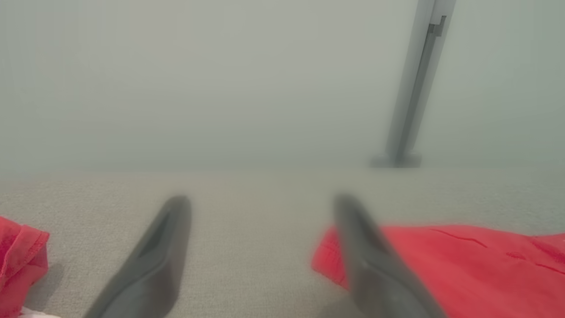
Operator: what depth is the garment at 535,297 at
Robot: 188 mm.
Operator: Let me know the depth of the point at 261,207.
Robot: Looks like 352 mm.
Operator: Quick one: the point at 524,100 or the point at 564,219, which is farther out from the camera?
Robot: The point at 524,100 is farther.
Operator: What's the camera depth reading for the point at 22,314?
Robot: It's 222 mm away.
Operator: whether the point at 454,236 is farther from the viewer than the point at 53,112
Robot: Nope
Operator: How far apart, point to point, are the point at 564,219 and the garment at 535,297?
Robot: Roughly 220 mm.
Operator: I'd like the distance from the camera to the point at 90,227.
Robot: Close to 314 mm.
